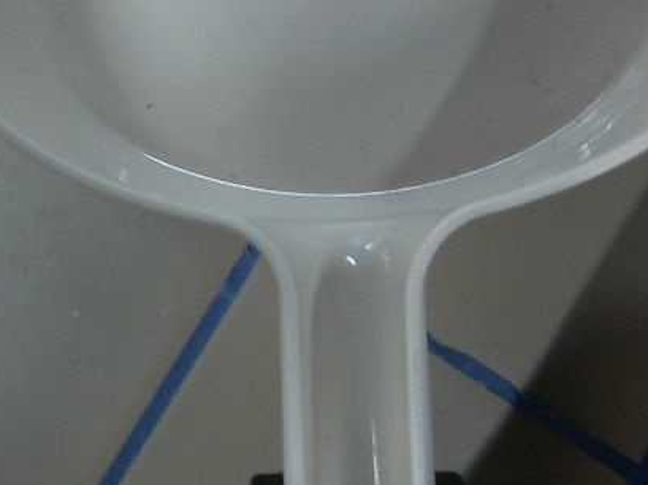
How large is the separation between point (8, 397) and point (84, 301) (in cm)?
6.7

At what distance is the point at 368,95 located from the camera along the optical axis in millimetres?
222

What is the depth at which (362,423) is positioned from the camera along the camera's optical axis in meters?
0.144

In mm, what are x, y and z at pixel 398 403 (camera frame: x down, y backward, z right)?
(31, -144, 14)

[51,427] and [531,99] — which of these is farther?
[51,427]

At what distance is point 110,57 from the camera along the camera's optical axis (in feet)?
0.730

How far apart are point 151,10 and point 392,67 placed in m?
0.076

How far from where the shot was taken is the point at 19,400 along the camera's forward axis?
39.4 centimetres

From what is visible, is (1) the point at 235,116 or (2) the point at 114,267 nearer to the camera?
(1) the point at 235,116

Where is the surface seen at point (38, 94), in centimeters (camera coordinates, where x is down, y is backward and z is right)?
(-4.2, -20.6, -8.0)

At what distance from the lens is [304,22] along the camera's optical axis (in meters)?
0.224

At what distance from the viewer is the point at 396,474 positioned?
140 millimetres

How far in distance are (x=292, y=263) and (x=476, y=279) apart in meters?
0.254

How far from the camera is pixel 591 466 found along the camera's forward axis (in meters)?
0.386

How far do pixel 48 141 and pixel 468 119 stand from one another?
0.118 meters

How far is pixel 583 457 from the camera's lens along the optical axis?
38.6 cm

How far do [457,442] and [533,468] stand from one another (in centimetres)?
4.1

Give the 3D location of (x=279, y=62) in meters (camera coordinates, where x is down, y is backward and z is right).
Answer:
(-0.054, -0.223, -0.013)

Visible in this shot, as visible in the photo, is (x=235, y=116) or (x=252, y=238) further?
(x=235, y=116)

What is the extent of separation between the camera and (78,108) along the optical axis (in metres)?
0.215

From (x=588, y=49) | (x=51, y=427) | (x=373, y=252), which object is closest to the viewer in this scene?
(x=373, y=252)

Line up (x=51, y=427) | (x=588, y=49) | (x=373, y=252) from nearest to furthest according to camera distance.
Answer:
(x=373, y=252) < (x=588, y=49) < (x=51, y=427)

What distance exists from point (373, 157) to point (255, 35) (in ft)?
0.169
